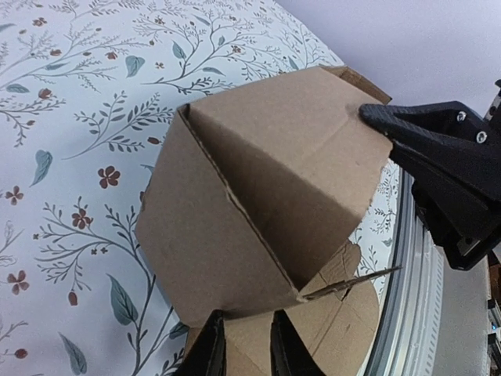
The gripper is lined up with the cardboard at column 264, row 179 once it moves 4 mm to the right and 58 mm up.
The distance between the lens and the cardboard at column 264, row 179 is 71 mm.
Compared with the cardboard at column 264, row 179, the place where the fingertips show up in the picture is lower.
